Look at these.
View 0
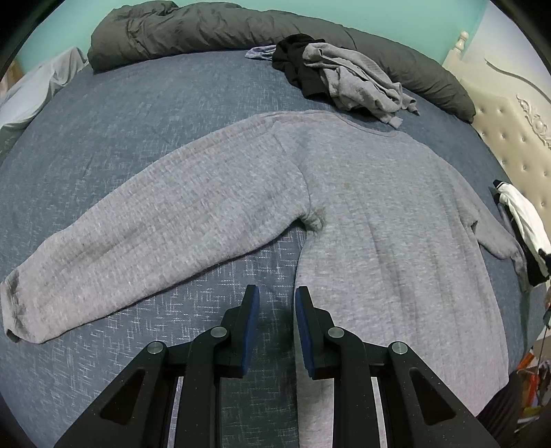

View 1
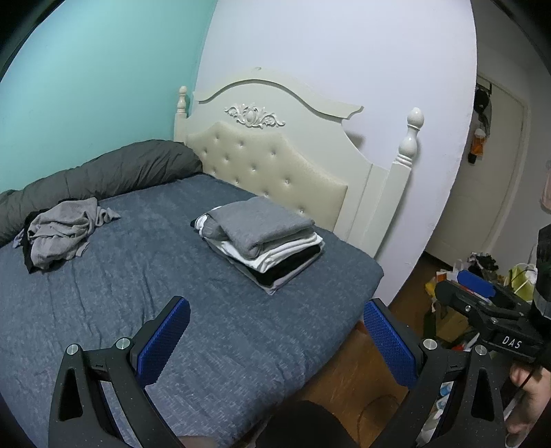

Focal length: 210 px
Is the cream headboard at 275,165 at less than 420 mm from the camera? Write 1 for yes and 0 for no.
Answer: 0
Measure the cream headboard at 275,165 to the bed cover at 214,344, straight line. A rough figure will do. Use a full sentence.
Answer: In the real scene, the cream headboard at 275,165 and the bed cover at 214,344 are separated by 719 mm, point to point.
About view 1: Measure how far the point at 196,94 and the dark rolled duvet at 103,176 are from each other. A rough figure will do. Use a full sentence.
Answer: The real-world distance between the point at 196,94 and the dark rolled duvet at 103,176 is approximately 704 mm.
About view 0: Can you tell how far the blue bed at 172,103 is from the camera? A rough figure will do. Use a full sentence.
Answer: The photo places the blue bed at 172,103 at a depth of 316 mm.
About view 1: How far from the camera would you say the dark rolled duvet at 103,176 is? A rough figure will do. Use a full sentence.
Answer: The dark rolled duvet at 103,176 has a depth from the camera of 748 mm.
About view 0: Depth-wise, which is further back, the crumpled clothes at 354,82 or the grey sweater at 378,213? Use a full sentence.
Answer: Between the crumpled clothes at 354,82 and the grey sweater at 378,213, the object deeper in the scene is the crumpled clothes.
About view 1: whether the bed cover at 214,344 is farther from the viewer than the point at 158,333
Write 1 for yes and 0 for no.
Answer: 1
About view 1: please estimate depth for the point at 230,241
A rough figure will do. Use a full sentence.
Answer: From where the picture was taken, the point at 230,241 is about 571 mm away.
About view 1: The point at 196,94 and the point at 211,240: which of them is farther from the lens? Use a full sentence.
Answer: Between the point at 196,94 and the point at 211,240, the greater distance from the camera belongs to the point at 196,94.
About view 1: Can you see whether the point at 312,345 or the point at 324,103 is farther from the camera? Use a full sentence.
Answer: Seen from the camera, of the point at 312,345 and the point at 324,103 the further one is the point at 324,103.
